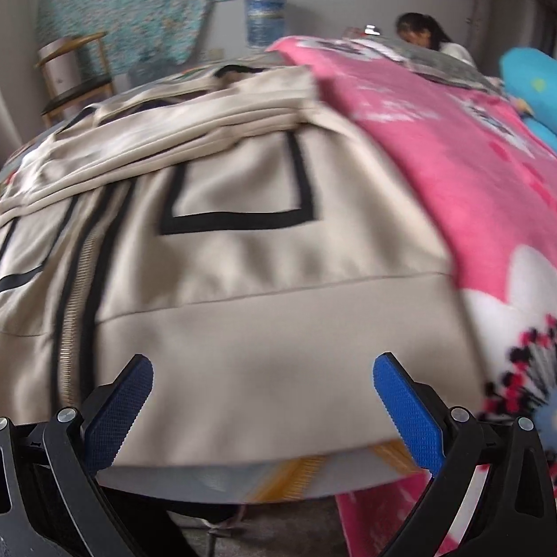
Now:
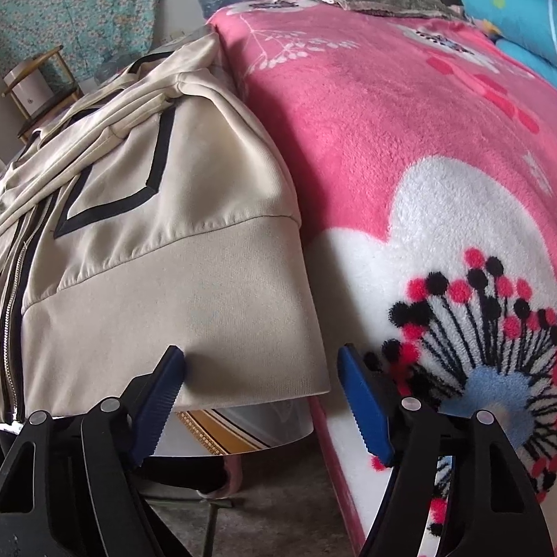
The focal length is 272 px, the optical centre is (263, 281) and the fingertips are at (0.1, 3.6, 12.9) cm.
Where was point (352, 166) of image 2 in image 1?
[481, 244]
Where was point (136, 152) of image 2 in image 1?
[267, 166]
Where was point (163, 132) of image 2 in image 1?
[296, 155]
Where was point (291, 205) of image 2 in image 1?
[453, 267]
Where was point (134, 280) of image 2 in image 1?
[320, 310]
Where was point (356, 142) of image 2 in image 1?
[481, 224]
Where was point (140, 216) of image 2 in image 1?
[304, 240]
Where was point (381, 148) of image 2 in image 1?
[497, 233]
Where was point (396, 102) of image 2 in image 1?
[497, 193]
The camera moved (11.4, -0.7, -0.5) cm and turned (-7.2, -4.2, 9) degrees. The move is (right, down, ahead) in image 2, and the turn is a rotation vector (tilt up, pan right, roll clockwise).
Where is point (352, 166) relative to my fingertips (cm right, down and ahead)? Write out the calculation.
Same point in image 1: (481, 244)
Lens distortion: too large to triangulate
Depth: about 14.0 cm
Right of the camera: about 5.1 cm
Down from the camera: about -6.5 cm
Offset = (right, down, depth) - fingertips = (5.1, -6.5, 14.0) - (0.1, 3.6, 12.9) = (5.0, -10.1, 1.1) cm
Is that point where the fingertips would close? no
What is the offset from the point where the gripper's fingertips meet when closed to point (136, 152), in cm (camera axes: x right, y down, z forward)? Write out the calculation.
Same point in image 1: (267, 166)
Lens distortion: too large to triangulate
Depth: about 20.2 cm
Right of the camera: about -11.2 cm
Down from the camera: about -11.3 cm
Offset = (right, down, depth) - fingertips = (-11.2, -11.3, 20.2) - (0.1, 3.6, 12.9) = (-11.3, -14.9, 7.3) cm
Is that point where the fingertips would close? no
